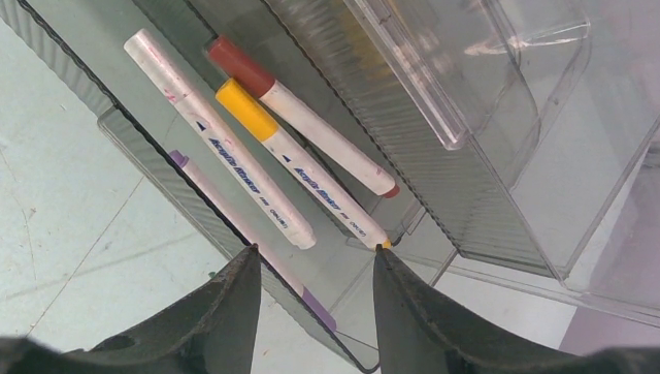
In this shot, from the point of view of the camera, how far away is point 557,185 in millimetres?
217

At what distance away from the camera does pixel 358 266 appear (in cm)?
32.1

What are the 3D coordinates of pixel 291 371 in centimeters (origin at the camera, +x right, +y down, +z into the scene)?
(-2.6, 12.5, 29.7)

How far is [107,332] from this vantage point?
0.771ft

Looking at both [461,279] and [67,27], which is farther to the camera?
[461,279]

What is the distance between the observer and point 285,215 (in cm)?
20.6

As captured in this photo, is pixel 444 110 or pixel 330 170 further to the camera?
pixel 330 170

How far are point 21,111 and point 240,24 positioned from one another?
115 millimetres

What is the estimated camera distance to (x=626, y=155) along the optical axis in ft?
0.674

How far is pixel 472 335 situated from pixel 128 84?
0.734 feet

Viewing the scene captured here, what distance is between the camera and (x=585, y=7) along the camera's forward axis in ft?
0.858

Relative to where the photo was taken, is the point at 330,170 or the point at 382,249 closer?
the point at 382,249

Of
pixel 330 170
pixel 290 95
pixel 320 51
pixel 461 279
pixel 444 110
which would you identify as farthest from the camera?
pixel 461 279

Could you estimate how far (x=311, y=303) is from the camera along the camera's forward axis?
0.185 metres

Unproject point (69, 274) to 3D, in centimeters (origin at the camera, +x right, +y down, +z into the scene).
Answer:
(-13.5, 4.5, 22.5)

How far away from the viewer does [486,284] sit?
0.400 meters

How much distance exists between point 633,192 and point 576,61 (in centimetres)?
41.0

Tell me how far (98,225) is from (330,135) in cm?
13.2

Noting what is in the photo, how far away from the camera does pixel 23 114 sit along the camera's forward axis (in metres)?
0.212

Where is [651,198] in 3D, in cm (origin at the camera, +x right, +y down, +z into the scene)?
(40.3, 1.5, 56.0)

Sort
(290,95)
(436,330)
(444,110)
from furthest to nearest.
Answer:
(290,95), (444,110), (436,330)

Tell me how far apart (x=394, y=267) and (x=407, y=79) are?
0.054 m

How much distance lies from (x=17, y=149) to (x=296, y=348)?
0.202 metres
